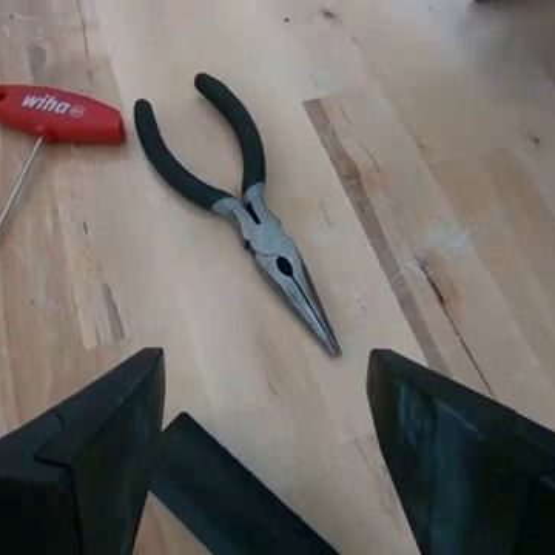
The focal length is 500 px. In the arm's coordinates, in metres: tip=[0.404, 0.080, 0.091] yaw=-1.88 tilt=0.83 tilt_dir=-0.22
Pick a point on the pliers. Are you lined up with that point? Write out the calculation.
Pliers: at (272, 247)
Where the gripper would land if lowered straight down: (272, 436)
Offset right in the picture ≈ 0.004 m
Offset up in the picture ≈ 0.077 m
Picture right, in the arm's axes = (cos(yaw), sin(yaw)) = (cos(-1.88), sin(-1.88)) = (-0.304, -0.953)
Picture up, in the arm's axes = (-sin(yaw), cos(yaw)) = (0.953, -0.304)
Move = offset right × picture right + offset up × picture up = 0.004 × (-0.304, -0.953) + 0.077 × (0.953, -0.304) = (0.072, -0.027) m
New position = tip + move = (0.404, 0.080) + (0.072, -0.027) = (0.476, 0.053) m
Length of the move = √(0.072² + (-0.027)²) = 0.077 m
Lined up (within 0.02 m)? 0.077 ≥ 0.02, so no
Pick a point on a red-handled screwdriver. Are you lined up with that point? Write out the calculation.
Red-handled screwdriver: at (53, 114)
Where the gripper would land if lowered straight down: (272, 436)
Offset right in the picture ≈ -0.101 m
Offset up in the picture ≈ 0.151 m
Picture right, in the arm's axes = (cos(yaw), sin(yaw)) = (cos(-1.88), sin(-1.88)) = (-0.304, -0.953)
Picture up, in the arm's axes = (-sin(yaw), cos(yaw)) = (0.953, -0.304)
Move = offset right × picture right + offset up × picture up = -0.101 × (-0.304, -0.953) + 0.151 × (0.953, -0.304) = (0.175, 0.050) m
New position = tip + move = (0.404, 0.080) + (0.175, 0.050) = (0.579, 0.130) m
Length of the move = √(0.175² + 0.050²) = 0.182 m
Lined up (within 0.02 m)? 0.182 ≥ 0.02, so no
